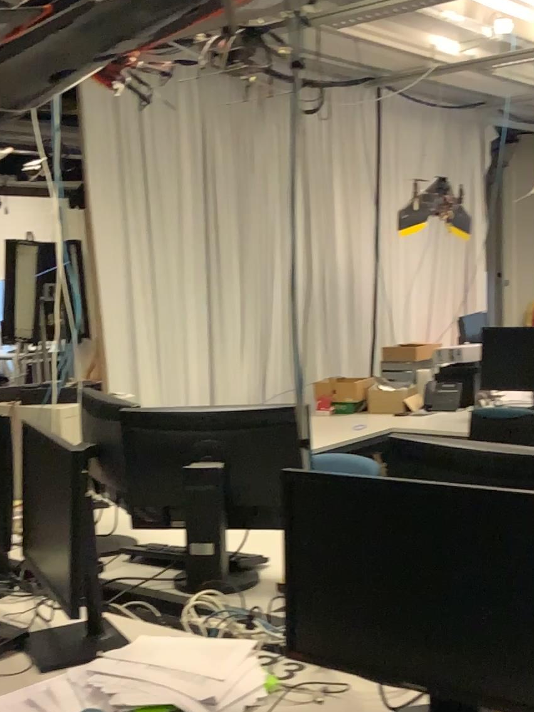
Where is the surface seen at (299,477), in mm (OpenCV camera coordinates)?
(59, 222, 1824)

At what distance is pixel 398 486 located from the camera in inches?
67.5

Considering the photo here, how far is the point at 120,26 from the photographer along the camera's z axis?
78.7 inches

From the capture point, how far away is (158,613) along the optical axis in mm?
2517

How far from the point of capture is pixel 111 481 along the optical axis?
2.88 meters

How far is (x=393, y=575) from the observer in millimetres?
1707

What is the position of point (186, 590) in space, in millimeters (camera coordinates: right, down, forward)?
(-218, 632, 2666)

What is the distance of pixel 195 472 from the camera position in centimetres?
274

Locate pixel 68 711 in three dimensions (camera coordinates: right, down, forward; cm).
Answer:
(-39, 70, 192)

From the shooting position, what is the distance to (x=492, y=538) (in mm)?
1594

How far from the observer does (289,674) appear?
2057mm

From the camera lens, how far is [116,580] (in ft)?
8.97
